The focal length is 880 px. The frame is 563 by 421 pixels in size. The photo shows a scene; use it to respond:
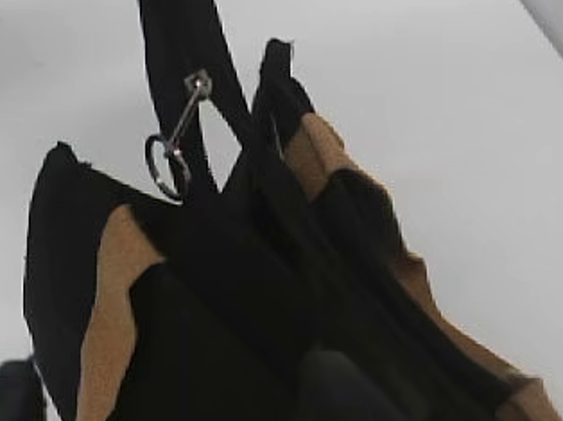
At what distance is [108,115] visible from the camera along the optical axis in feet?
1.830

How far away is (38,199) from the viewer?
34.5 cm

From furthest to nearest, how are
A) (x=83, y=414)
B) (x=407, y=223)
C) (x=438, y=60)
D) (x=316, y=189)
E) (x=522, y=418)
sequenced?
1. (x=438, y=60)
2. (x=407, y=223)
3. (x=83, y=414)
4. (x=316, y=189)
5. (x=522, y=418)

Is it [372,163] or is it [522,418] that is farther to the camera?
[372,163]

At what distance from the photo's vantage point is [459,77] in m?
0.593

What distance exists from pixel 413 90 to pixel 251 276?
32.3cm

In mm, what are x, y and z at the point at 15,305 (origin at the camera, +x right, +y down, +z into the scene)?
(-151, 54, 487)

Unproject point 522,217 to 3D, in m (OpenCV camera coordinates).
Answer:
(0.141, 0.005, 0.542)

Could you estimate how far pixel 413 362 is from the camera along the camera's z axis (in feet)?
0.953

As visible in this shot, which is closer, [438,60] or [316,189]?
[316,189]

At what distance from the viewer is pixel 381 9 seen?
61.8 centimetres

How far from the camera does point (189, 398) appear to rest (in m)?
0.320

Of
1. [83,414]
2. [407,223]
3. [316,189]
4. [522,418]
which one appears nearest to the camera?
[522,418]

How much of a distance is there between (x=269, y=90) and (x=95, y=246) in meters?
0.088

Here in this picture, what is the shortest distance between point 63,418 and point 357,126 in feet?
0.852

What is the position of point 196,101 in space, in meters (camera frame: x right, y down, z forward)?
(-0.028, -0.036, 0.291)

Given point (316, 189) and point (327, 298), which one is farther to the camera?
point (316, 189)

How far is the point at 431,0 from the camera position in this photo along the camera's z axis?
24.61 inches

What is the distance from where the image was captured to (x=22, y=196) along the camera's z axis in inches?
20.58

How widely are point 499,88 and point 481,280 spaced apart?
140 mm

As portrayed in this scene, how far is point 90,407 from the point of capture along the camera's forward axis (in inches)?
14.32

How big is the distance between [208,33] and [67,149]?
0.228ft
